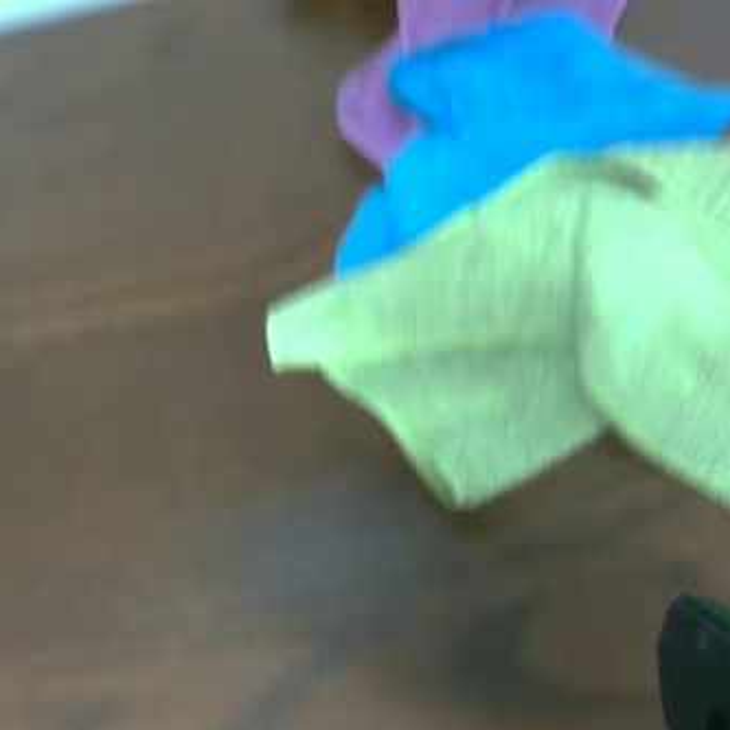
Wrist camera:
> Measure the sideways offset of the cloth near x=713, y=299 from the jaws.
right by 17.1 cm
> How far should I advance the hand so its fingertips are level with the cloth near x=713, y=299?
~21.7 cm
